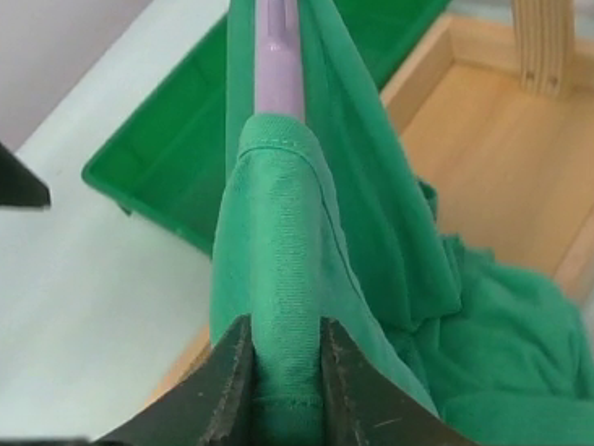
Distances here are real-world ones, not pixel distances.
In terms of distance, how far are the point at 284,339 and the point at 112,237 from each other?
611 millimetres

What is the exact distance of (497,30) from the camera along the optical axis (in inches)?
23.63

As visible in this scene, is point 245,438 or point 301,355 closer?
point 245,438

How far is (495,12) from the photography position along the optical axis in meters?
0.706

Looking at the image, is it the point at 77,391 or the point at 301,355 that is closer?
the point at 301,355

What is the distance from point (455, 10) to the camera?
0.710 m

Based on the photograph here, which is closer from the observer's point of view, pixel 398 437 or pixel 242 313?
pixel 398 437

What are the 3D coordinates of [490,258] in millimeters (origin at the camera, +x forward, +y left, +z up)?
(503, -154, -29)

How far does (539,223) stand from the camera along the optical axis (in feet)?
1.719

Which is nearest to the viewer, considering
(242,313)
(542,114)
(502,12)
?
(242,313)

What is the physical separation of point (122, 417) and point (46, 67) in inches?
23.48

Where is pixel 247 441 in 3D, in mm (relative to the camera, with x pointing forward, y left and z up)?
(96, 8, -34)

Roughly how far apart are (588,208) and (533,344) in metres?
0.167

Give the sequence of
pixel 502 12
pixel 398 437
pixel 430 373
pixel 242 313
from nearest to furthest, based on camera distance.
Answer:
pixel 398 437 < pixel 242 313 < pixel 430 373 < pixel 502 12

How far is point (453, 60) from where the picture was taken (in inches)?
25.74

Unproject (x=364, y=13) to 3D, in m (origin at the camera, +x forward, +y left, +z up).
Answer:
(0.751, -0.079, 0.244)

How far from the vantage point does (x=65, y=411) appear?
587mm

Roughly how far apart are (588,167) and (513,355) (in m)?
0.219

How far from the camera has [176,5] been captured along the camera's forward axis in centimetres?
93.2

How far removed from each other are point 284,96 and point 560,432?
12.22 inches

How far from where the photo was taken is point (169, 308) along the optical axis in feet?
2.012

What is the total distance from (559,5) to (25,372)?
59.4 cm

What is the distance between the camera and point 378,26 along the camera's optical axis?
73.7 centimetres
